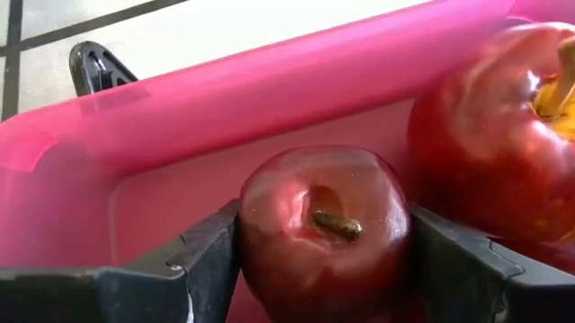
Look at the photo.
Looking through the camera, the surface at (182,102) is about 13.2 cm away.
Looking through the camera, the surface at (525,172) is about 8.6 cm away.
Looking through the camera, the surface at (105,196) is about 16.2 cm away.
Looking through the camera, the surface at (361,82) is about 15.3 cm away.
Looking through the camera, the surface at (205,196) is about 16.1 cm away.
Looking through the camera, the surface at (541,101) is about 9.0 cm away.
